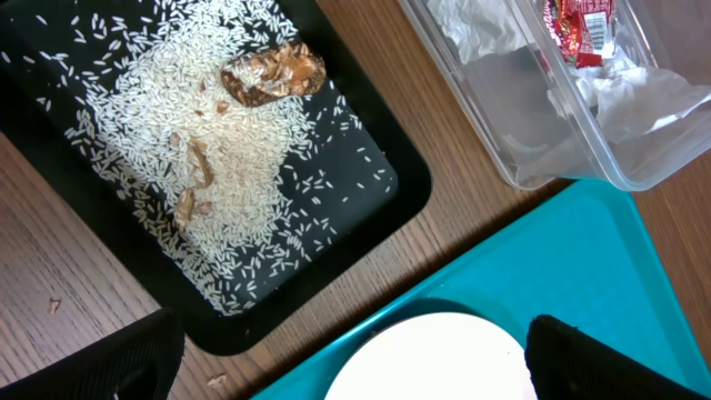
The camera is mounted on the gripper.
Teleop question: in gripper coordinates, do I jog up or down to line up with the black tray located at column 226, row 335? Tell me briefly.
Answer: It's down.
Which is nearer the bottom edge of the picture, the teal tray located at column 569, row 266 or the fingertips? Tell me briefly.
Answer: The fingertips are nearer the bottom of the picture than the teal tray located at column 569, row 266.
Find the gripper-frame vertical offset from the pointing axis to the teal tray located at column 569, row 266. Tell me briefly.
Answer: Move the gripper 11.9 cm down.
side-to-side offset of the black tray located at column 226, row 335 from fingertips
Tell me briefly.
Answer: Should be 8.8 cm to the left.
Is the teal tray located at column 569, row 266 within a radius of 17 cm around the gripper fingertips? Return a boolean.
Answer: False
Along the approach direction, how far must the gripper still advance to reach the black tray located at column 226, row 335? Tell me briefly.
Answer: Something like 10.6 cm.
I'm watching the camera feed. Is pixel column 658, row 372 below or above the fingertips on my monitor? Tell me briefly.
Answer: In the photo, pixel column 658, row 372 is below the fingertips.
